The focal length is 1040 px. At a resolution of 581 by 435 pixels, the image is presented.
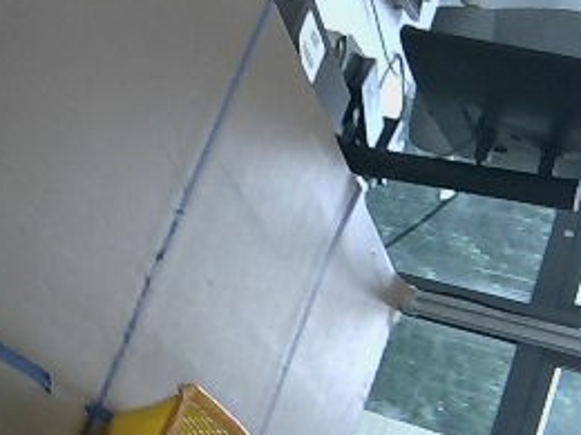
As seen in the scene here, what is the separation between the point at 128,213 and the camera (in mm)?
784

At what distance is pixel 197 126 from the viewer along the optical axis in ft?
2.826

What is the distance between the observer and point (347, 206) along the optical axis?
4.236 feet

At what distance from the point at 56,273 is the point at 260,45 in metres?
0.333

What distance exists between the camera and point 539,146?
4.686ft

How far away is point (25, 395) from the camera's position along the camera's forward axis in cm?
70.5

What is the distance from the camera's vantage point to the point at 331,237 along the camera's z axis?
1261 millimetres

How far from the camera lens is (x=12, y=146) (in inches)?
24.74

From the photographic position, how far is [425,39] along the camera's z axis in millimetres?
1230

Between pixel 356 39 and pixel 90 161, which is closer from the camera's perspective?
pixel 90 161

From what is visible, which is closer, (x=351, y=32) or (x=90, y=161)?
(x=90, y=161)

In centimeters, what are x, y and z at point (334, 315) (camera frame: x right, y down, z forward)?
(5.4, 12.5, 134.4)

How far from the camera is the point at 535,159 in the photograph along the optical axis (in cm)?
148.1

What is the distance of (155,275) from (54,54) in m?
0.254

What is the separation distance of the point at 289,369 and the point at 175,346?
1.099 ft

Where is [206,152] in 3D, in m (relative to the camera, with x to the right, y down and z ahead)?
(-0.071, -0.055, 0.887)

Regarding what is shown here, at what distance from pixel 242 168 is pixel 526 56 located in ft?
1.309

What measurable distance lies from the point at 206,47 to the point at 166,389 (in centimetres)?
30.5

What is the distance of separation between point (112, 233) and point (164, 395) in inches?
8.30

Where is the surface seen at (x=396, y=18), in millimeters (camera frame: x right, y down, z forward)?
(159, -303, 1616)
